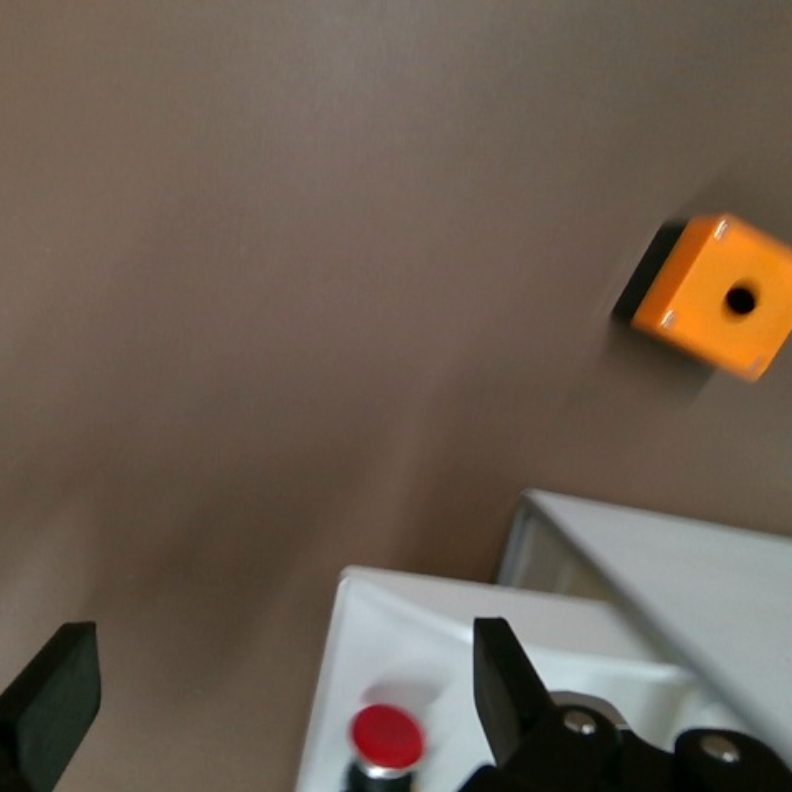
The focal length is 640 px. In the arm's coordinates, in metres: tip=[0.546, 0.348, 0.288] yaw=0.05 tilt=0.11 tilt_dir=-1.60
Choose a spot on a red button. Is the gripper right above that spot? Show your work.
Red button: pixel (385, 733)
Going straight down, the gripper lands at: (312, 388)
Error right in the picture: about 0.036 m
Error up in the picture: about -0.122 m
Picture right, in the arm's axes = (cos(yaw), sin(yaw)) = (cos(0.05), sin(0.05)) = (0.999, 0.050)
Picture up, in the arm's axes = (-sin(yaw), cos(yaw)) = (-0.050, 0.999)
Move = error right * picture right + error up * picture up = 0.036 * (0.999, 0.050) + (-0.122) * (-0.050, 0.999) = (0.042, -0.120) m
Goal = tip + move = (0.546, 0.348) + (0.042, -0.120) = (0.588, 0.228) m
Length of the move = sqrt(0.042^2 + (-0.120)^2) = 0.127 m
Lined up (within 0.02 m)? 0.127 >= 0.02, so no
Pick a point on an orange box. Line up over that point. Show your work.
Orange box: pixel (723, 292)
Going straight down, the gripper lands at: (312, 388)
Error right in the picture: about 0.252 m
Error up in the picture: about 0.069 m
Picture right, in the arm's axes = (cos(yaw), sin(yaw)) = (cos(0.05), sin(0.05)) = (0.999, 0.050)
Picture up, in the arm's axes = (-sin(yaw), cos(yaw)) = (-0.050, 0.999)
Move = error right * picture right + error up * picture up = 0.252 * (0.999, 0.050) + 0.069 * (-0.050, 0.999) = (0.248, 0.082) m
Goal = tip + move = (0.546, 0.348) + (0.248, 0.082) = (0.794, 0.430) m
Length of the move = sqrt(0.248^2 + 0.082^2) = 0.261 m
Lined up before moving (within 0.02 m)? 0.261 >= 0.02, so no
